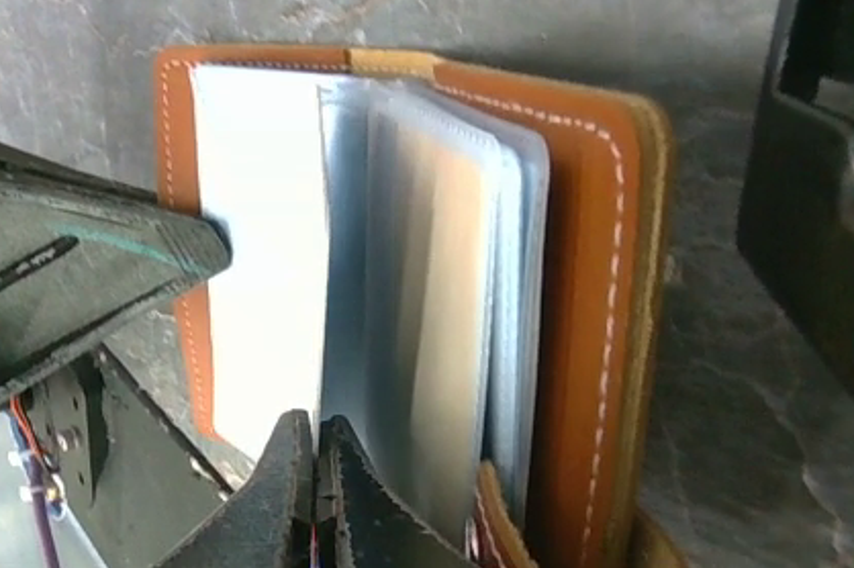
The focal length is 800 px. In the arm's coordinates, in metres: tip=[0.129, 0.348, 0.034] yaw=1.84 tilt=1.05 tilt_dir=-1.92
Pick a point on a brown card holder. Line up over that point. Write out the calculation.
Brown card holder: pixel (607, 139)
Going straight down, the gripper lands at: (365, 415)
Gap right in the picture: about 0.054 m
Gap up in the picture: about 0.058 m
Picture right, in the arm's axes = (cos(yaw), sin(yaw)) = (cos(1.84), sin(1.84)) = (-0.266, 0.964)
Picture up, in the arm's axes = (-sin(yaw), cos(yaw)) = (-0.964, -0.266)
Move = gap right * picture right + gap up * picture up = 0.054 * (-0.266, 0.964) + 0.058 * (-0.964, -0.266) = (-0.070, 0.037) m
Goal = tip + move = (0.129, 0.348) + (-0.070, 0.037) = (0.059, 0.385) m
Distance to move = sqrt((-0.070)^2 + 0.037^2) = 0.079 m
Lined up to begin with (within 0.02 m)? 0.079 >= 0.02, so no
